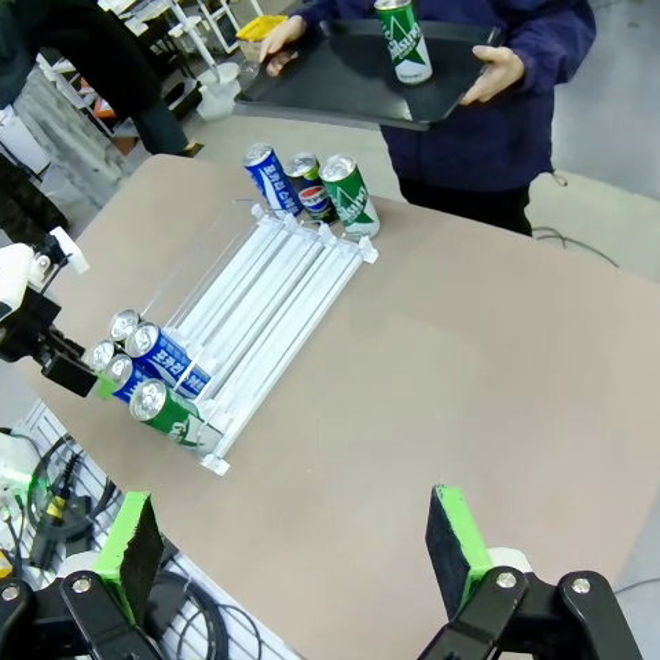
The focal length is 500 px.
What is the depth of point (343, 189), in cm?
64.6
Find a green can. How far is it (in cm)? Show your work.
Position in the image: (341, 178)
Edges: (334, 204), (366, 190)
Apparent size = sqrt((366 - 334)^2 + (204 - 190)^2) = 35 px
Physical size ≈ 4.8 cm
Depth = focal length * physical size / apparent size = 500 * 4.8 / 35 = 68.6 cm
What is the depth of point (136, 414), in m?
0.550
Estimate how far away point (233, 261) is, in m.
0.813
